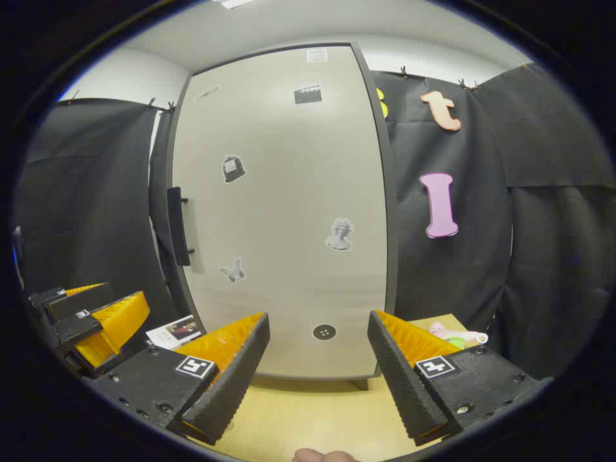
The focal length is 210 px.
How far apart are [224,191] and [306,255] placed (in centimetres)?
16.1

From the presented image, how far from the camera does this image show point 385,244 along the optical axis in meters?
0.257

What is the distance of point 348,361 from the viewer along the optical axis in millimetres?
283

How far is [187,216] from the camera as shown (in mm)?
296

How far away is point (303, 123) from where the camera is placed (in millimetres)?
252

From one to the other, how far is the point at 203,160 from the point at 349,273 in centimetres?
29.5

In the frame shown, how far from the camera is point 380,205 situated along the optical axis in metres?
0.251

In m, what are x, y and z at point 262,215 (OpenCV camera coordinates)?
(-0.062, -0.025, 0.278)

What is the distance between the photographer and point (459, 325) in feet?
1.537

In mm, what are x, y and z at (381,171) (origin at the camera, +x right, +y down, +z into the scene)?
(94, -88, 244)

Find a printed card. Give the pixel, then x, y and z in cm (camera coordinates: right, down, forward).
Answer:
(173, 331), at (-36.0, 29.5, 39.3)

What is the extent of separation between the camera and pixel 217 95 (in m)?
0.264

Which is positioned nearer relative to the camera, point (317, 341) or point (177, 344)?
point (317, 341)

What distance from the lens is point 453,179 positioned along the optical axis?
0.574m

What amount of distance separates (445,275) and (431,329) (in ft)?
0.827

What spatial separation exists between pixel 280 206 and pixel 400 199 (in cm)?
51.2

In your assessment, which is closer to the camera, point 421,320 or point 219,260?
point 219,260

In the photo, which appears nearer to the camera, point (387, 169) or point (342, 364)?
point (387, 169)
